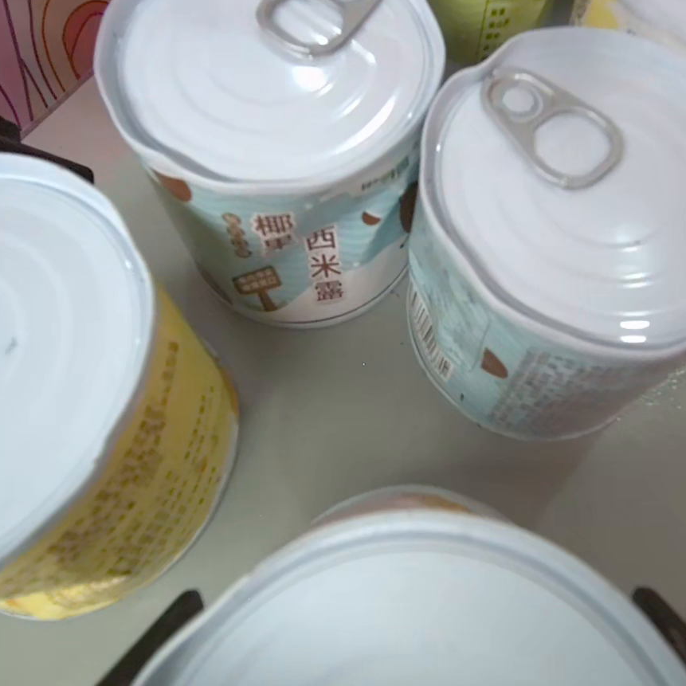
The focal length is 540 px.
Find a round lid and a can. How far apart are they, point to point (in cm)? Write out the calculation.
Round lid: pixel (637, 254), depth ≈ 10.3 cm
Can: pixel (271, 42), depth ≈ 12.0 cm
Difference across the image ≈ 8.8 cm
Depth difference = 12.0 − 10.3 = 1.7 cm
Distance = √(difference across the image² + depth difference²) = √(8.8² + 1.7²) = 9.0 cm
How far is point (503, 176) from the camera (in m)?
0.110
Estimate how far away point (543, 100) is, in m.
0.118
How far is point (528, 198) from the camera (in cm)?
10.8
